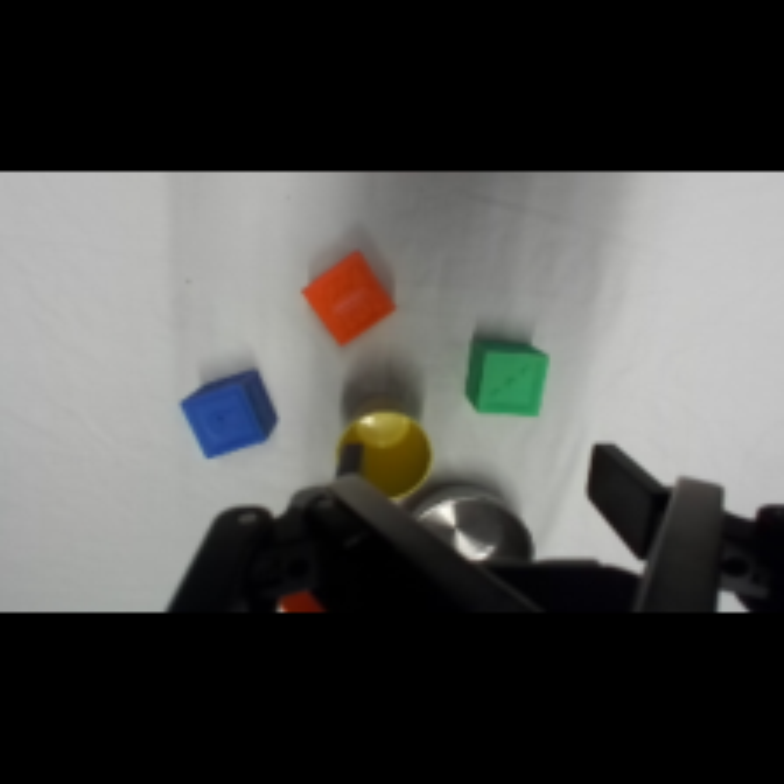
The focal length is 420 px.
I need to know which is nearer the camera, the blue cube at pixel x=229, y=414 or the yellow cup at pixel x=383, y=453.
the blue cube
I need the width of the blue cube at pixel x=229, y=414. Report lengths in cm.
7.1cm
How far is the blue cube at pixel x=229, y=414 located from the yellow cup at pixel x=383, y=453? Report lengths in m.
0.148m
